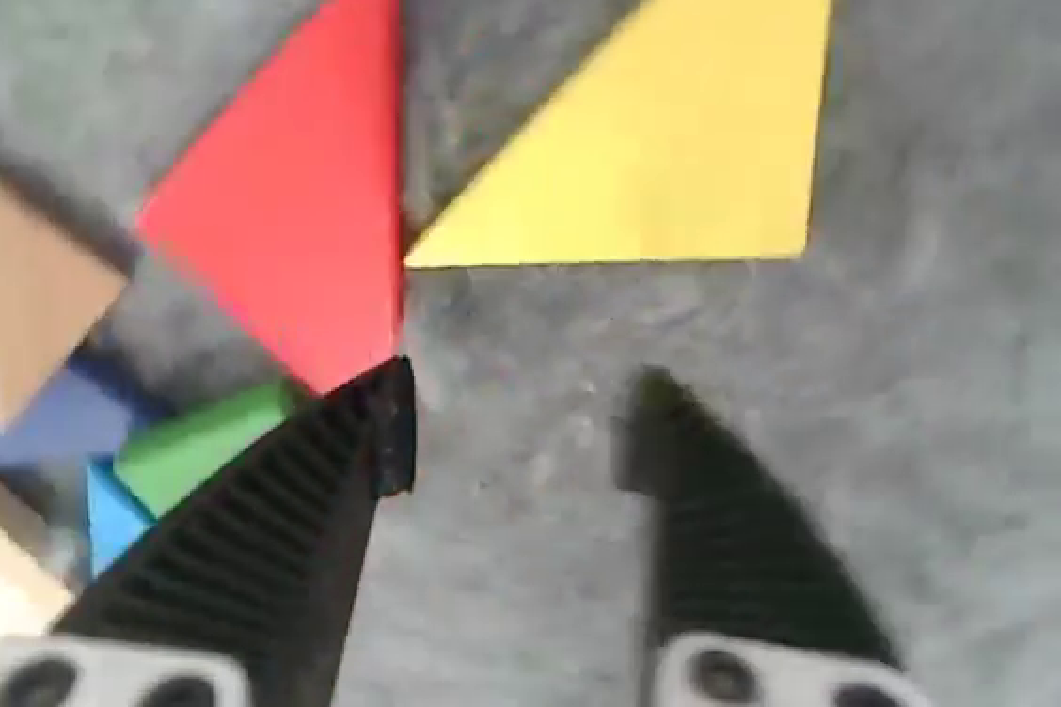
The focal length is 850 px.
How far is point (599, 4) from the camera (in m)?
0.14
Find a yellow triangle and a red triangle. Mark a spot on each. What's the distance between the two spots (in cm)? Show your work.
Yellow triangle: at (670, 151), depth ≈ 14.4 cm
Red triangle: at (277, 209), depth ≈ 15.5 cm
Offset across the image ≈ 6.9 cm
Depth offset = 15.5 − 14.4 = 1.1 cm
Distance = √(offset across the image² + depth offset²) = √(6.9² + 1.1²) = 7.0 cm
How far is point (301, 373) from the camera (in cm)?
16.7
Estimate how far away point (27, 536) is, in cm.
18.7
